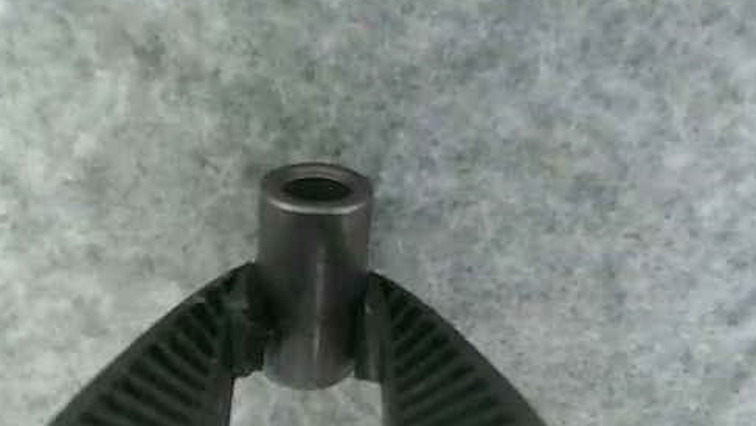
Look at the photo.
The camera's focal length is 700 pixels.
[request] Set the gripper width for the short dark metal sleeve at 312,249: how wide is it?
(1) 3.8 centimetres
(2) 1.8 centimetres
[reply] (2)
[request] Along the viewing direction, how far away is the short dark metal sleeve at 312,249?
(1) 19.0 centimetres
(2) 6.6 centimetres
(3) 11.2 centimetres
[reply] (3)
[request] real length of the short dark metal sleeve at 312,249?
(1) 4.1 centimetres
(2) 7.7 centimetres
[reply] (1)
